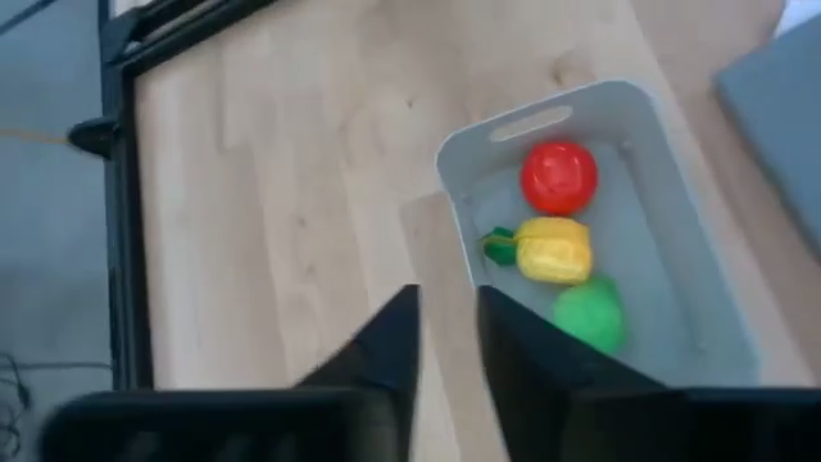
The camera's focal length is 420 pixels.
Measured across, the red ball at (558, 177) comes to 5 cm.
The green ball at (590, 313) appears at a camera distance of 26 cm.
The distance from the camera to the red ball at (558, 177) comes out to 28 cm.
